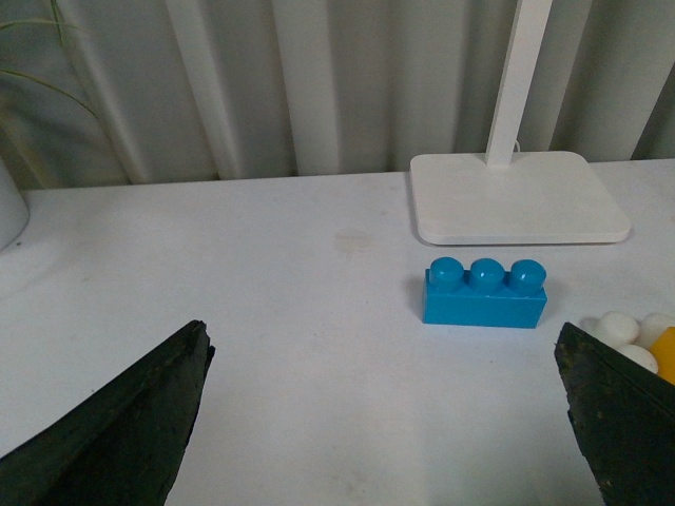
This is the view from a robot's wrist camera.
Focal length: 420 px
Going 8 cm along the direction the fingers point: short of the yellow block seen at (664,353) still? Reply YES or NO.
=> YES
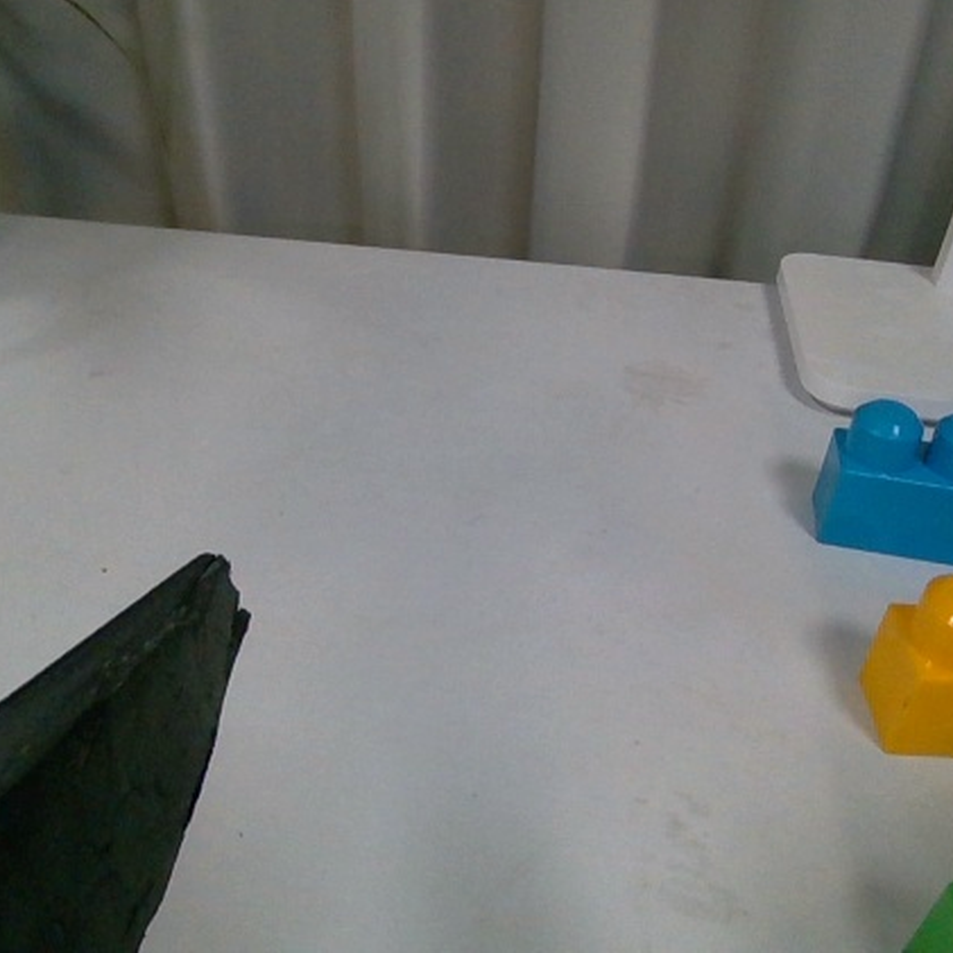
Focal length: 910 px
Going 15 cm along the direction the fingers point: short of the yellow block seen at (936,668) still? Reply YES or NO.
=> NO
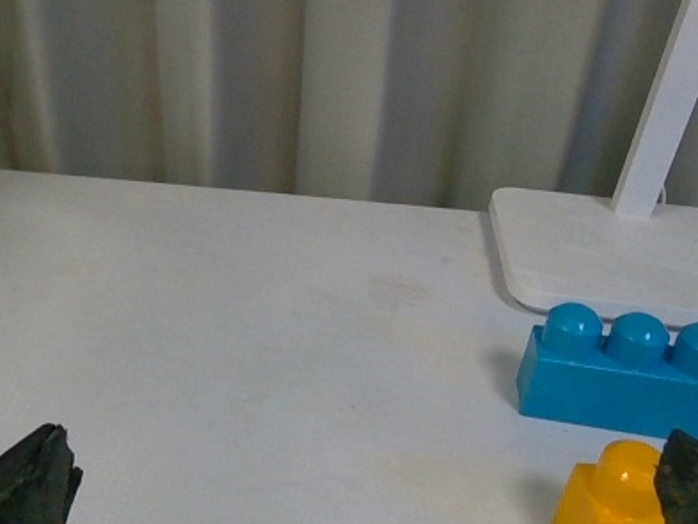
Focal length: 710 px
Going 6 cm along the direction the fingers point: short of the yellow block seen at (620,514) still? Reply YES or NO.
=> YES
